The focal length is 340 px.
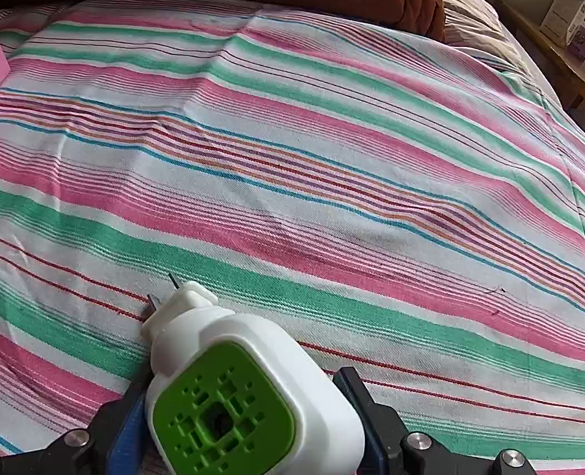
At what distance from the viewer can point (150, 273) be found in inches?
4.93

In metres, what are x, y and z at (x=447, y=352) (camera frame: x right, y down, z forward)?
(0.069, 0.047, 0.134)

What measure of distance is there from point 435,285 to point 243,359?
4.32 inches

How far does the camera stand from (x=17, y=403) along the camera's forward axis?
84 mm

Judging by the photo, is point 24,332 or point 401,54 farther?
point 401,54

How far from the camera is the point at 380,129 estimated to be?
0.20 m

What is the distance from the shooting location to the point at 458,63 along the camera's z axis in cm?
27.8

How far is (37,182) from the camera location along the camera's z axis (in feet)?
0.44

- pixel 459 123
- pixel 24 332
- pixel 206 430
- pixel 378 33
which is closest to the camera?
pixel 206 430

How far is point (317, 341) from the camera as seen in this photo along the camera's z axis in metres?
0.12

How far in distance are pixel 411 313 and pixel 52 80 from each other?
10.16 inches

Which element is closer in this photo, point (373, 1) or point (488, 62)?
point (373, 1)

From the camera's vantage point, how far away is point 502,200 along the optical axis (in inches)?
7.54

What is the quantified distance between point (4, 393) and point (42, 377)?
0.02m

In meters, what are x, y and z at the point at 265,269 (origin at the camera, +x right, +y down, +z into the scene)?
(-0.011, 0.013, 0.137)

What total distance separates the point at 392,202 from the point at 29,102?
22.8 centimetres

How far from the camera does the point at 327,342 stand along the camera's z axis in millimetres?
126

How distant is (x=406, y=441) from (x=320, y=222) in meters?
0.10

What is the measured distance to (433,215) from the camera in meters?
0.17

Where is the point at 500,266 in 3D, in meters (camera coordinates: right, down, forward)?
(0.118, 0.012, 0.168)

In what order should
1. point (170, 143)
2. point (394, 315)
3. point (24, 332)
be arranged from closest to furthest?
point (24, 332)
point (394, 315)
point (170, 143)

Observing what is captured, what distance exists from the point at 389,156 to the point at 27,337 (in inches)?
7.86

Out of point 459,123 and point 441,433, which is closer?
point 441,433
